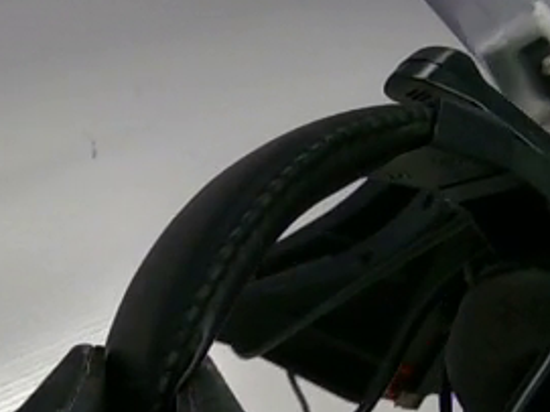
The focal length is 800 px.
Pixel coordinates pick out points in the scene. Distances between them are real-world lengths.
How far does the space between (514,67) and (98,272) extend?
39.0 centimetres

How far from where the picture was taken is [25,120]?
647 mm

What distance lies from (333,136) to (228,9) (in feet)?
2.272

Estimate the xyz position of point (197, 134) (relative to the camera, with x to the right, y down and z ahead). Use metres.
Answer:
(-0.069, -0.062, 0.705)

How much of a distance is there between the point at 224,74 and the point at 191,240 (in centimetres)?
64.3

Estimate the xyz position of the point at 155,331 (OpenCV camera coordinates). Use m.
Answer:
(-0.019, 0.019, 0.120)

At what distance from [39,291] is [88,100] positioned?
19.2 centimetres

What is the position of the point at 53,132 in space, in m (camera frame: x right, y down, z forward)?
(-0.184, -0.061, 0.650)

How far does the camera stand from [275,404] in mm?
588

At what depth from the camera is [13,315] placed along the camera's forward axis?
0.549 m

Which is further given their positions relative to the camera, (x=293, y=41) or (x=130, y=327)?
(x=293, y=41)

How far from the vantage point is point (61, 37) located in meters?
0.711

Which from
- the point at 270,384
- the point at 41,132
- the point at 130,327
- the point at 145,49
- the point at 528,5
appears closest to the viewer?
the point at 130,327

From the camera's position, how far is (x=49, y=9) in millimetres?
724

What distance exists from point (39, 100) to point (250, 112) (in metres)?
0.193

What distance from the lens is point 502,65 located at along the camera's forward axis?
11.11 inches

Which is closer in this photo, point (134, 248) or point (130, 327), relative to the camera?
point (130, 327)

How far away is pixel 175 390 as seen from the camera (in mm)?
117

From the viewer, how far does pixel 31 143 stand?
636 millimetres

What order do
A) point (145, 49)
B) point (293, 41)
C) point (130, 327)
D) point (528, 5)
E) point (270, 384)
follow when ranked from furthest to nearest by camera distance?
point (293, 41)
point (145, 49)
point (270, 384)
point (528, 5)
point (130, 327)

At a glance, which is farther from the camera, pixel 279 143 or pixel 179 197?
pixel 179 197

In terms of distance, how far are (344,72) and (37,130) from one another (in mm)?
322

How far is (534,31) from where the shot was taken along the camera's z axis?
280 millimetres
